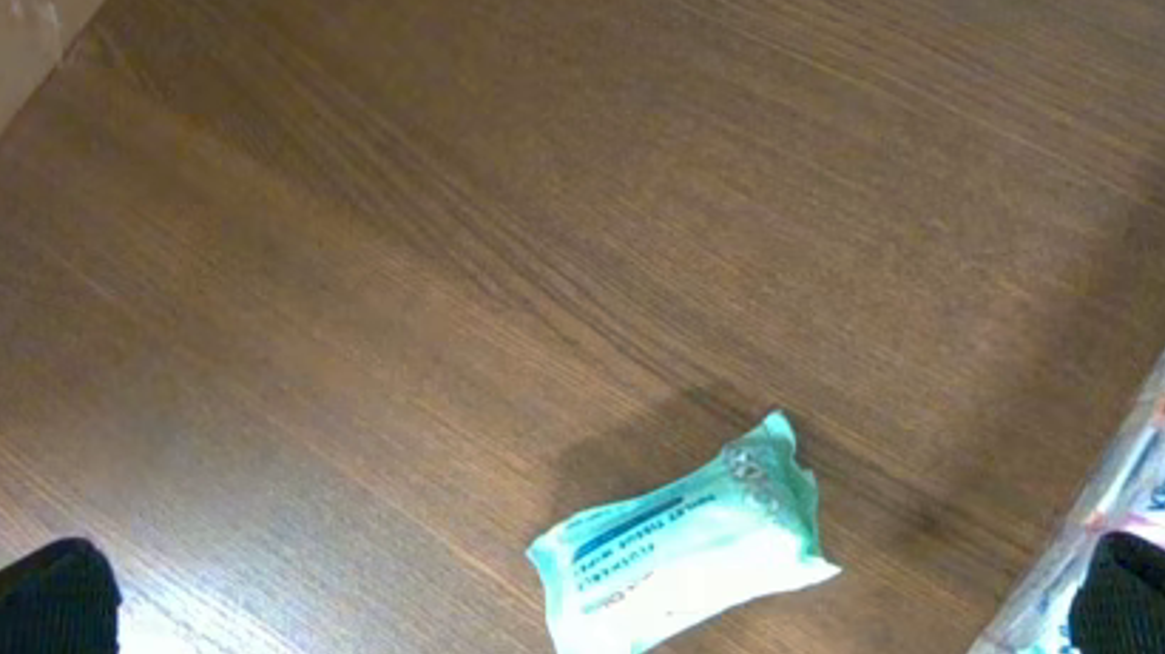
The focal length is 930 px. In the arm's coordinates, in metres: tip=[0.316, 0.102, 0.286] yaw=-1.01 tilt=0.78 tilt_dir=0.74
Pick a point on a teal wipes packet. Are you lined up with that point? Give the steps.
Teal wipes packet: pixel (652, 561)
Spot straight below the gripper: (752, 567)
Error right in the image ≈ -0.037 m
Error up in the image ≈ 0.002 m
Image right, in the arm's axes = (cos(yaw), sin(yaw)) = (cos(-1.01), sin(-1.01)) = (0.532, -0.847)
Image up, in the arm's axes = (-sin(yaw), cos(yaw)) = (0.847, 0.532)
Move = error right × image right + error up × image up = -0.037 × (0.532, -0.847) + 0.002 × (0.847, 0.532) = (-0.018, 0.032) m
Goal = tip + move = (0.316, 0.102) + (-0.018, 0.032) = (0.298, 0.134) m
Distance to move = √((-0.018)² + 0.032²) = 0.037 m
Lined up (within 0.02 m)? 0.037 ≥ 0.02, so no
